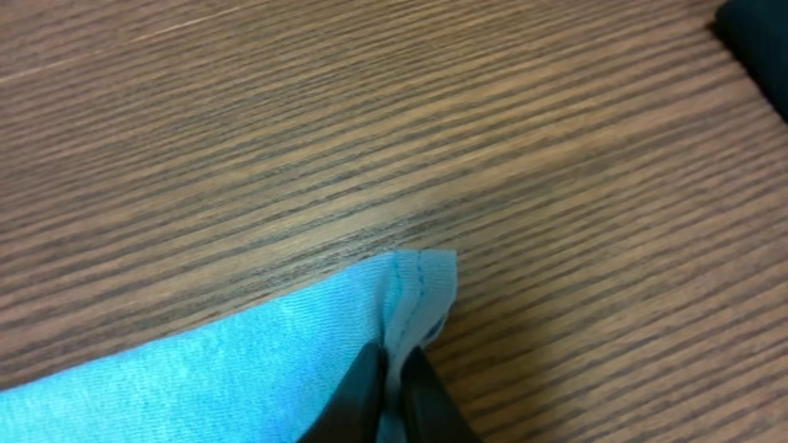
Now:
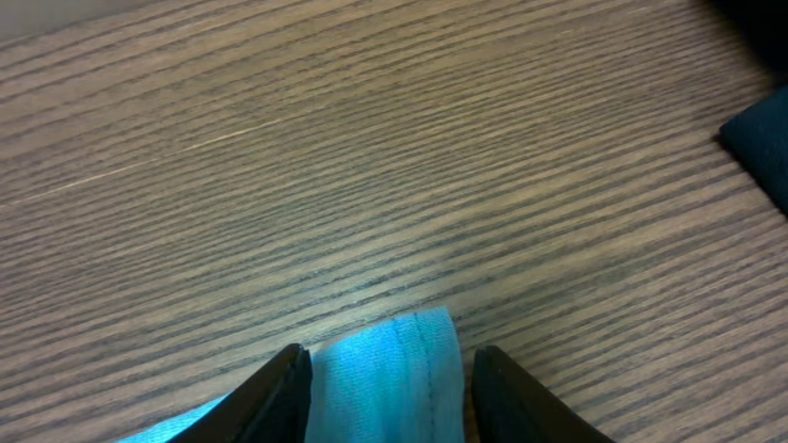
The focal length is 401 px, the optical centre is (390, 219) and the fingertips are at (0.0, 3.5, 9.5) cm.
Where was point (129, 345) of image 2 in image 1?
[84, 246]
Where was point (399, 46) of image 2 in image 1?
out of view
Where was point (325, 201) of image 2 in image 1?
[291, 94]
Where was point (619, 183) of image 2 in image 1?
[605, 74]
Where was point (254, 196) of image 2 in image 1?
[212, 90]
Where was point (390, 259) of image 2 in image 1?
[361, 153]
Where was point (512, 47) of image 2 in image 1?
out of view
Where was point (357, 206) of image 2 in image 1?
[325, 99]
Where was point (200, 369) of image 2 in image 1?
[161, 268]
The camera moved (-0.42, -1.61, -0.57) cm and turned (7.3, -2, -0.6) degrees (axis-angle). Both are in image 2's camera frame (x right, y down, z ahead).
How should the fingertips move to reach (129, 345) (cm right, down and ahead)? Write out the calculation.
Match in image 1: (84, 246)
Lens distortion: small
Without the rotation = (84, 246) rotated by (-7.3, 2, 0.6) degrees = (100, 294)
Parallax in y = 294 − 345 = -51 px
Pixels from centre = 294 − 219 = 75 px
Depth = (focal length × move down − pixels from centre × move ahead) ÷ parallax = (401 × (-1.61) − 75 × (-0.57)) ÷ (-51) = (-645.61 − (-42.75)) ÷ (-51) = -602.86 ÷ (-51) = 11.8 cm
Right of the camera = (x − centre x) × depth ÷ focal length = (129 − 390) × 11.8 ÷ 401 = -7.7 cm
Down from the camera = (y − centre y) × depth ÷ focal length = (345 − 219) × 11.8 ÷ 401 = 3.7 cm
From the fingertips = (right, down, depth) − fingertips = (-7.7, 3.7, 11.8) − (0.0, 3.5, 9.5) = (-7.7, 0.2, 2.3) cm
Would the fingertips close on that exact spot? no
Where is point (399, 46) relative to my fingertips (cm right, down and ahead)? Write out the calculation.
Match in image 1: out of view, so can't triangulate
Depth by eye ≈ 15.3 cm
Right of the camera = (x − centre x) × depth ÷ focal length = (399 − 390) × 15.3 ÷ 401 = 0.3 cm
Down from the camera = (y − centre y) × depth ÷ focal length = (46 − 219) × 15.3 ÷ 401 = -6.6 cm
From the fingertips = (right, down, depth) − fingertips = (0.3, -6.6, 15.3) − (0.0, 3.5, 9.5) = (0.3, -10.1, 5.8) cm
Would the fingertips close on that exact spot? no
